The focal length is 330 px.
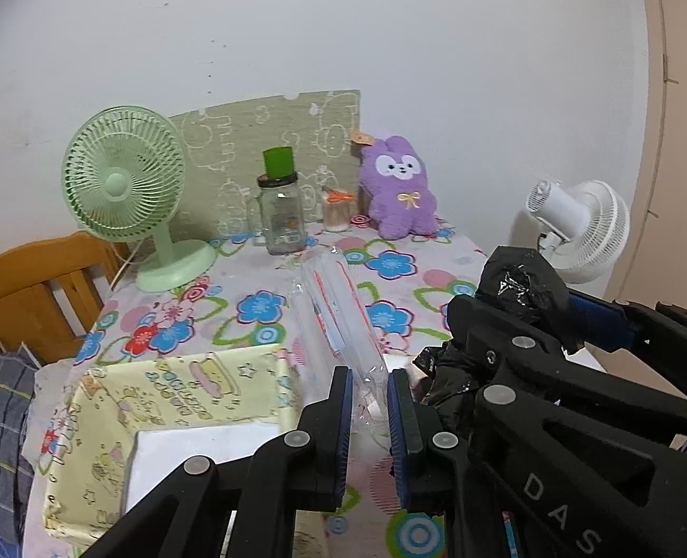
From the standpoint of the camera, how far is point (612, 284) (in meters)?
0.993

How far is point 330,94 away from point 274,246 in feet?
1.072

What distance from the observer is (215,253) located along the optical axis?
0.602 metres

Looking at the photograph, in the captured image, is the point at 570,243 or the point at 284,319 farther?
the point at 570,243

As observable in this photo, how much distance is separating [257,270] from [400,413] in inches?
19.02

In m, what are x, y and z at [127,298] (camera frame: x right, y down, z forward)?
(-0.397, 0.030, 0.500)

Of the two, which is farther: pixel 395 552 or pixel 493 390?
pixel 395 552

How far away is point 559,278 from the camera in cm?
11.1

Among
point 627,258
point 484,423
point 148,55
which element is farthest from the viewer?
point 627,258

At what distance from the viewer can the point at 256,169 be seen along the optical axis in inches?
24.74

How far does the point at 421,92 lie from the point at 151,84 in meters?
0.563

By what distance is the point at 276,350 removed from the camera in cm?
23.8

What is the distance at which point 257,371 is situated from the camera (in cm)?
24.3

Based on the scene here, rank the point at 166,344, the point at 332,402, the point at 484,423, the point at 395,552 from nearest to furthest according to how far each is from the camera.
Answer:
the point at 484,423, the point at 332,402, the point at 395,552, the point at 166,344

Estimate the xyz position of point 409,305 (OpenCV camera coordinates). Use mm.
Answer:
(88, 35, 428)

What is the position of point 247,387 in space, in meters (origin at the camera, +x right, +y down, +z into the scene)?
(-0.079, 0.087, 0.247)

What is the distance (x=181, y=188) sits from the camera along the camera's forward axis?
1.435 ft

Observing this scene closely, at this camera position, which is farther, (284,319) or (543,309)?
(284,319)

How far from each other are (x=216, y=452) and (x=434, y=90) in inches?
29.23

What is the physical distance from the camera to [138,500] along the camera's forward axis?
0.648 ft

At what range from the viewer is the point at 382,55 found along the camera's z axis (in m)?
0.551

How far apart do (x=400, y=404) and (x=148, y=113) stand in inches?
18.59

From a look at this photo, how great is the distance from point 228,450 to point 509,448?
27.1cm
